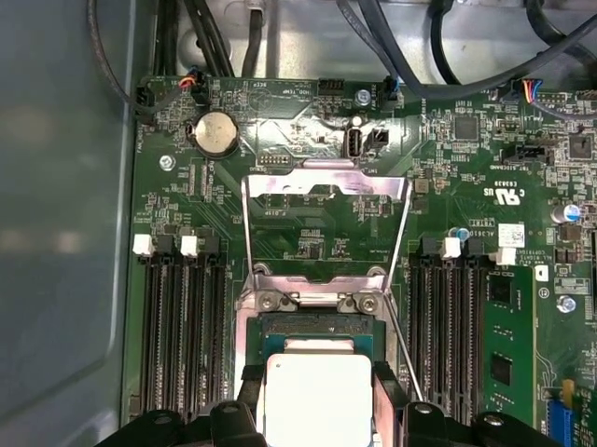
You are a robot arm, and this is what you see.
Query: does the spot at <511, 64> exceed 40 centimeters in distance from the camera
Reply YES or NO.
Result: NO
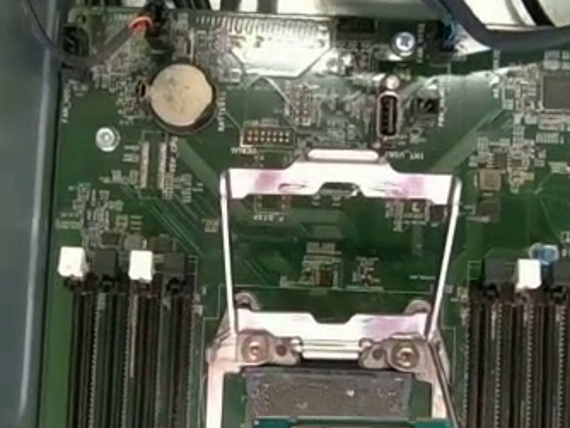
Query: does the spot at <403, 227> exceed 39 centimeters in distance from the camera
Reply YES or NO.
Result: NO
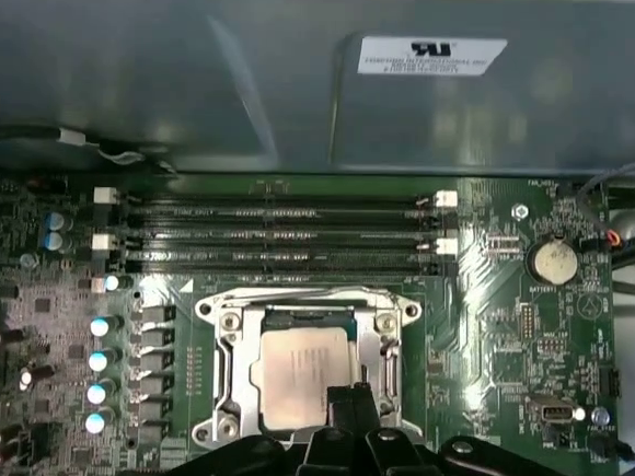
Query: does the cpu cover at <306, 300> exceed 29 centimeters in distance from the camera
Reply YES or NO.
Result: NO
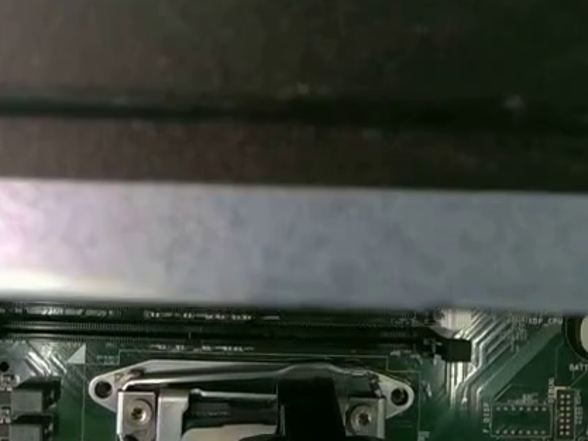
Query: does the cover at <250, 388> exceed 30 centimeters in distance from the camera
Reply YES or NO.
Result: NO
